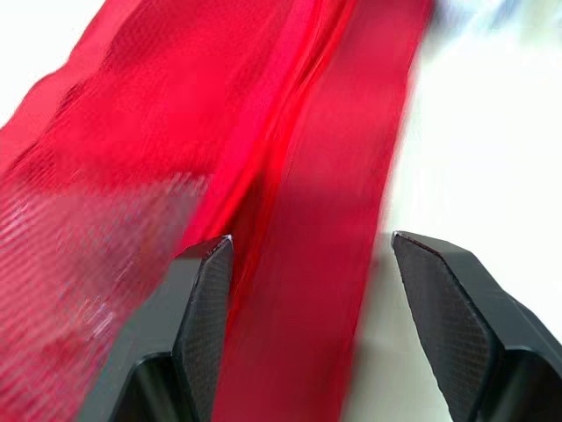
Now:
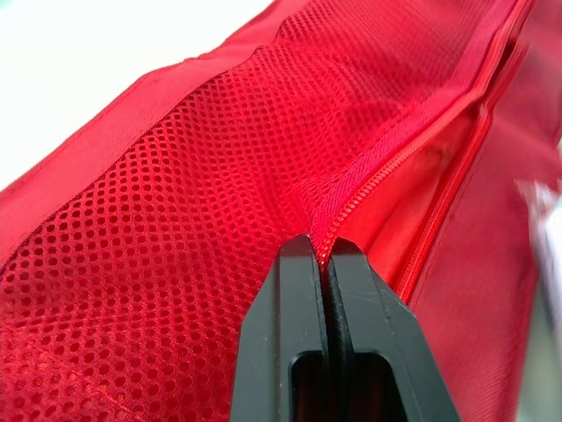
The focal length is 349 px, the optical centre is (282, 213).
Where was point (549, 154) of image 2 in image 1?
out of view
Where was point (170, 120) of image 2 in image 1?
out of view
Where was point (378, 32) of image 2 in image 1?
out of view
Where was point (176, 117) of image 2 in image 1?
out of view
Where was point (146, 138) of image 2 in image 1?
out of view
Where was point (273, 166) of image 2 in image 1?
out of view
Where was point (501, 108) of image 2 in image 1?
out of view
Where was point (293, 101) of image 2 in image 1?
out of view
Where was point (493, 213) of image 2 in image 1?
out of view
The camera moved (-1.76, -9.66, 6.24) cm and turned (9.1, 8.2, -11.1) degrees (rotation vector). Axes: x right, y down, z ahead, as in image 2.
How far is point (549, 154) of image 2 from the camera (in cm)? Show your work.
In image 1: out of view, so can't triangulate
Depth ≈ 13.3 cm
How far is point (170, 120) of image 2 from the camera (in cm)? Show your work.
In image 1: out of view, so can't triangulate
Depth ≈ 12.6 cm
